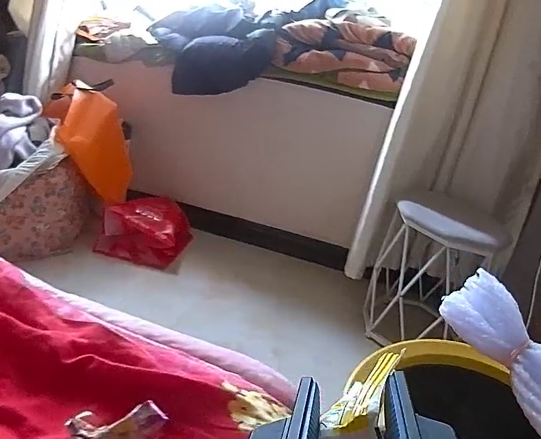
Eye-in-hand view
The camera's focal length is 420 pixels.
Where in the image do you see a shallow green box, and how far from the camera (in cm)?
Not in the image.
Where in the image do you see a yellow bin, and how far from the camera (in cm)?
(419, 350), 41 centimetres
What depth would a depth sensor at the camera report for the red bag at (148, 229), in cm? Round it. Just the number.
145
